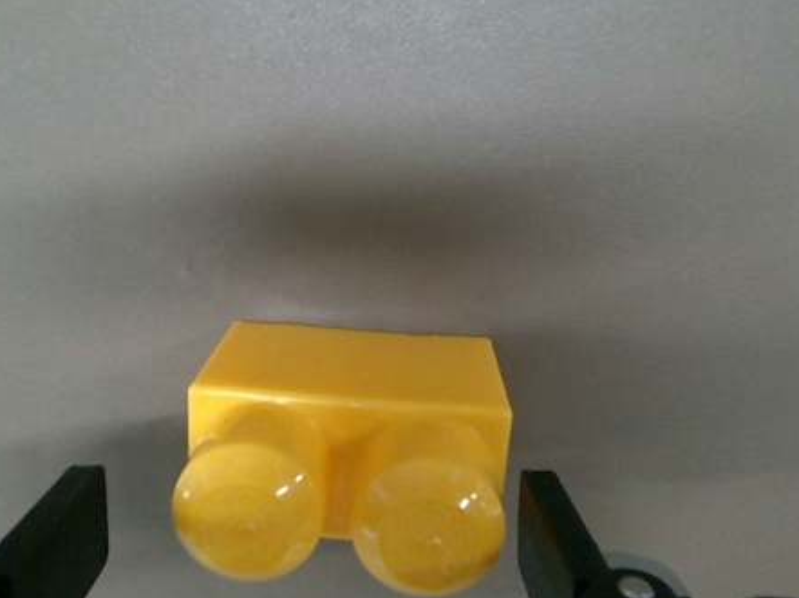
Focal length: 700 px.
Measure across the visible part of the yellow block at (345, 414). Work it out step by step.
Real span ≈ 4.3 cm
Edge pixels: (337, 537), (351, 331)
Span in the image = sqrt((351 - 337)^2 + (537 - 331)^2) = 206 px
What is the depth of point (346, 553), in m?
0.18
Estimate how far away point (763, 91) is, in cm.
15.1
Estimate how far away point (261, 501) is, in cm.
11.8
